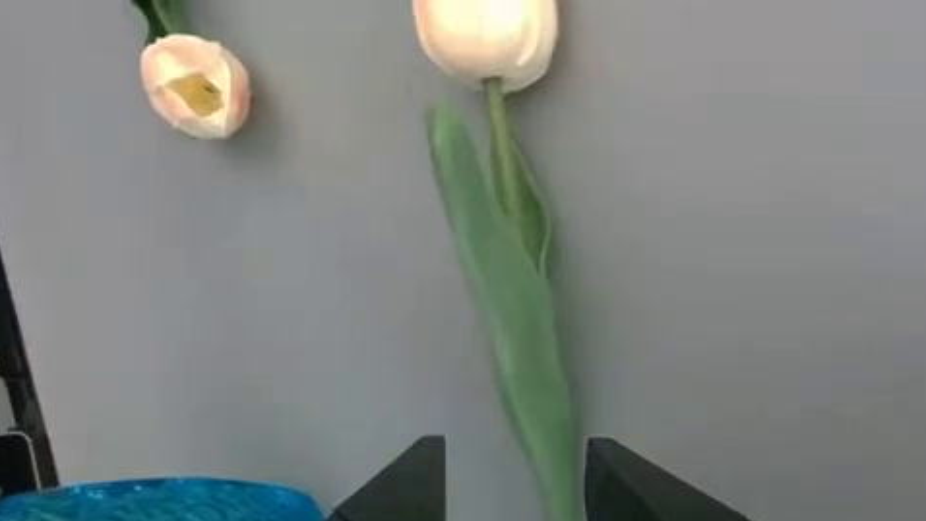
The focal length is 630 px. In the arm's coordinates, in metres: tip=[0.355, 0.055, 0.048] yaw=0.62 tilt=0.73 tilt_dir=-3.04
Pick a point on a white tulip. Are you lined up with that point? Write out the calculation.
White tulip: at (489, 41)
Going straight down, the gripper lands at: (633, 427)
Error right in the picture ≈ -0.024 m
Error up in the picture ≈ 0.088 m
Picture right, in the arm's axes = (cos(yaw), sin(yaw)) = (cos(0.62), sin(0.62)) = (0.814, 0.581)
Picture up, in the arm's axes = (-sin(yaw), cos(yaw)) = (-0.581, 0.814)
Move = error right × picture right + error up × picture up = -0.024 × (0.814, 0.581) + 0.088 × (-0.581, 0.814) = (-0.071, 0.058) m
Goal = tip + move = (0.355, 0.055) + (-0.071, 0.058) = (0.284, 0.113) m
Length of the move = √((-0.071)² + 0.058²) = 0.092 m
Lined up (within 0.02 m)? 0.092 ≥ 0.02, so no
